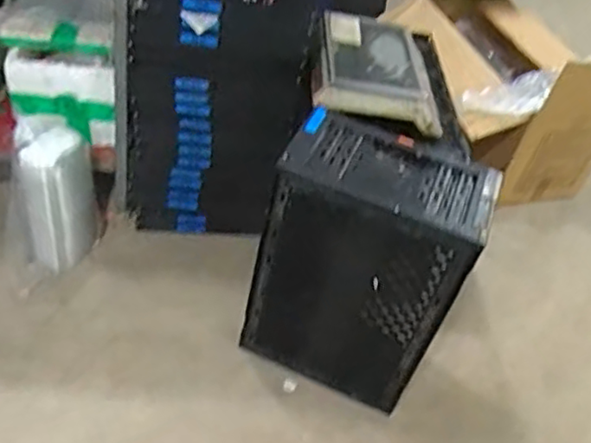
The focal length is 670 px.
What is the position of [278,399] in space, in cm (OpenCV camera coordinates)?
(-4.0, 41.0, 153.4)

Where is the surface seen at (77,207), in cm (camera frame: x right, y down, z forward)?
(-57.5, -3.8, 172.5)

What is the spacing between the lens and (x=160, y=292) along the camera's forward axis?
1694mm

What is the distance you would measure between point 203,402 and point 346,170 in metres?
0.630

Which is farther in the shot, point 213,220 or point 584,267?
point 584,267

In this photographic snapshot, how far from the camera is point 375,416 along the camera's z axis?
151.9 centimetres

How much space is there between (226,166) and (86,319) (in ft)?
1.716

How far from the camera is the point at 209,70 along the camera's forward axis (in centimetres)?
152.6

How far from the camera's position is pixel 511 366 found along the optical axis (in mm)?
1756

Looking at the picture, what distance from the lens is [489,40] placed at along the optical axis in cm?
242.0

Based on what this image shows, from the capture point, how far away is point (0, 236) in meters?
1.672

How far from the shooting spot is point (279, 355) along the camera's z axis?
1.571 metres

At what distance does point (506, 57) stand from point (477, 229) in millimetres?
1422

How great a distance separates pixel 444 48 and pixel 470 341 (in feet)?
3.584

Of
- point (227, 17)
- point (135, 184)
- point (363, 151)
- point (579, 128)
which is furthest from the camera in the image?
point (579, 128)

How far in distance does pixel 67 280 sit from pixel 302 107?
71.7 cm

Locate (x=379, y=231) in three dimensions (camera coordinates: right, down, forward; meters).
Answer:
(0.155, 0.018, 1.244)

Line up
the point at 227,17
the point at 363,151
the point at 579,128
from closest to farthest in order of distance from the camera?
1. the point at 363,151
2. the point at 227,17
3. the point at 579,128

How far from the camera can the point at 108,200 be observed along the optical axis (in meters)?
1.766

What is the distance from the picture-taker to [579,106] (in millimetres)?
1941

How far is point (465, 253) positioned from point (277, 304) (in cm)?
45.5

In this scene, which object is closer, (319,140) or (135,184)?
(319,140)

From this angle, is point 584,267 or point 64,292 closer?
point 64,292
